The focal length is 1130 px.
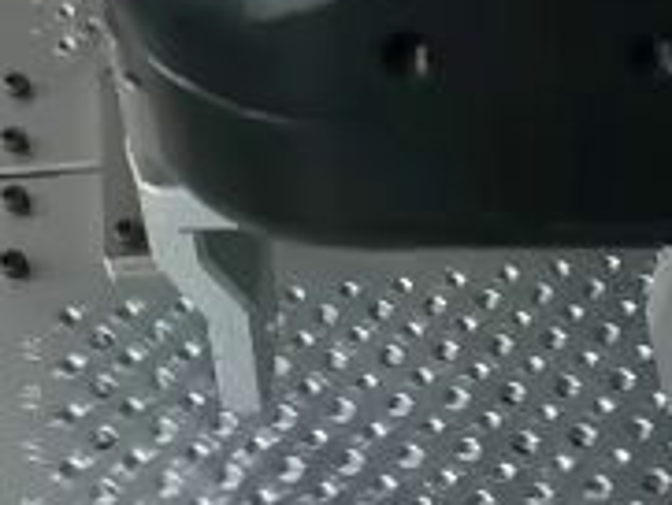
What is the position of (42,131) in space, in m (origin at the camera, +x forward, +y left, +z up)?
(0.461, 0.117, 0.048)

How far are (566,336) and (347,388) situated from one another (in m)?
0.08

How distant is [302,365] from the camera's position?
39.5 cm

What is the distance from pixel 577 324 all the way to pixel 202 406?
5.42 inches

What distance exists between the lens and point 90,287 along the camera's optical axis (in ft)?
1.36

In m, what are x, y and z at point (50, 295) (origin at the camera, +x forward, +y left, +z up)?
(0.413, 0.103, -0.016)

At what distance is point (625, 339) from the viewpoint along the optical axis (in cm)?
40.2

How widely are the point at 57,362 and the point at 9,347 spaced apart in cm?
1.8

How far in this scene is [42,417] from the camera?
38.2 centimetres

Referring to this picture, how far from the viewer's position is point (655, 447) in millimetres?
375

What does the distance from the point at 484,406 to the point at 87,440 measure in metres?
0.14

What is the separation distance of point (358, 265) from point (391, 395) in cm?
5.7

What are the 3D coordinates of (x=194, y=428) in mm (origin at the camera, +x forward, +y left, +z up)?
(379, 48, -59)

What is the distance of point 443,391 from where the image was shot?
0.39 metres

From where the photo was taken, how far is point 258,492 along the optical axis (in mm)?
365

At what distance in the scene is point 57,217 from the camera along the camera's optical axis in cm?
43.5

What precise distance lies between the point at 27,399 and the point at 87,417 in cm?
2.2

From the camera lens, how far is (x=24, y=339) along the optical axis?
40.1 cm
